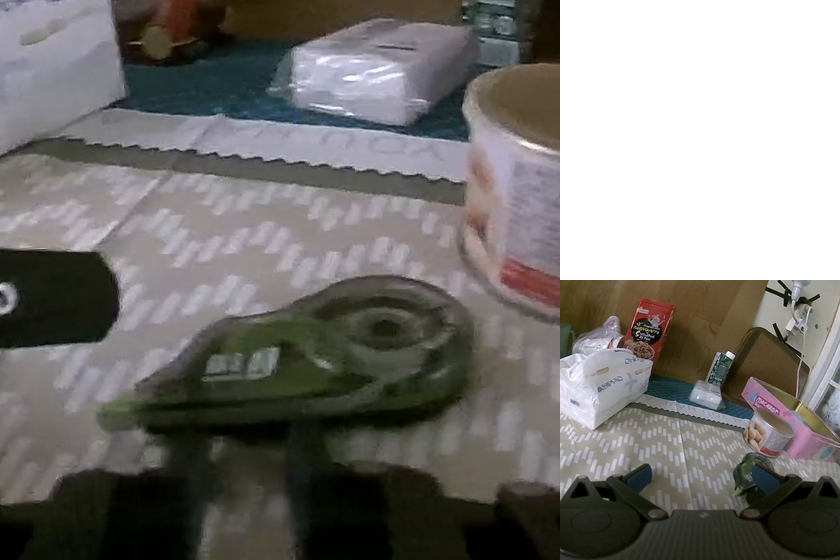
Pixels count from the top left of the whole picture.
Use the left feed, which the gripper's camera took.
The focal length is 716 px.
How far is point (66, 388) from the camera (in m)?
0.186
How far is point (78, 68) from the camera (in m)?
0.329
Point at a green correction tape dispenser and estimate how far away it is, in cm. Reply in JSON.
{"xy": [311, 353], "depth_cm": 16.3}
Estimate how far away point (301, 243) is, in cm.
23.8
